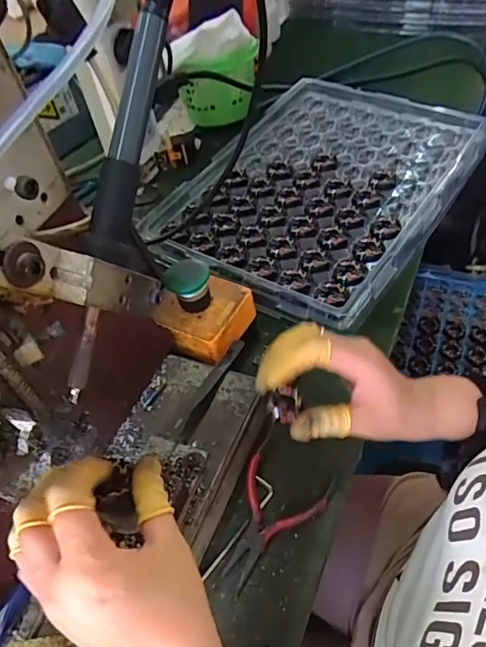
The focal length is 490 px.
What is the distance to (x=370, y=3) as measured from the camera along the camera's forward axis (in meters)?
0.899

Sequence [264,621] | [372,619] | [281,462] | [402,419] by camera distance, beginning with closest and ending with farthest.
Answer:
[264,621] < [402,419] < [281,462] < [372,619]

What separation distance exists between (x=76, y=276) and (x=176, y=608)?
0.543ft

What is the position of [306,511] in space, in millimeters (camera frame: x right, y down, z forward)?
(50, 149, 368)

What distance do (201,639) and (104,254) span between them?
0.194 metres

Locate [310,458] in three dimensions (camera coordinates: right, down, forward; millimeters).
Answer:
(57, 115, 401)

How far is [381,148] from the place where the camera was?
64.4cm

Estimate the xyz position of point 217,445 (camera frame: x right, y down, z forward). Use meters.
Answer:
(-0.019, 0.095, 0.369)

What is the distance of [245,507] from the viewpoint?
15.16 inches

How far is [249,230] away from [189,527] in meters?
0.333

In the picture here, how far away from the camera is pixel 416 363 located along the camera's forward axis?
70.5 centimetres

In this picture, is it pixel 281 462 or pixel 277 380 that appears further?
pixel 281 462

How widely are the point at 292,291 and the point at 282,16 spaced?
26.43 inches

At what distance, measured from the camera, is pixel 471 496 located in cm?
30.2

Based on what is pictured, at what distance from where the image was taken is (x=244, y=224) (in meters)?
0.567

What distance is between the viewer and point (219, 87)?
2.303ft

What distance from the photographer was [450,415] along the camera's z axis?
0.377m

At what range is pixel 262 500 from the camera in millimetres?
383

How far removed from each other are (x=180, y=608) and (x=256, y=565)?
0.133 meters

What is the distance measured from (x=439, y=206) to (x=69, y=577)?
0.515 meters

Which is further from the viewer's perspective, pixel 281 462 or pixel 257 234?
pixel 257 234

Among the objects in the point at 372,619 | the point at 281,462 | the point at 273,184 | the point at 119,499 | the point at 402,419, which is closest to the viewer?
the point at 119,499

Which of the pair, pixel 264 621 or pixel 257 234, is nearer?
pixel 264 621
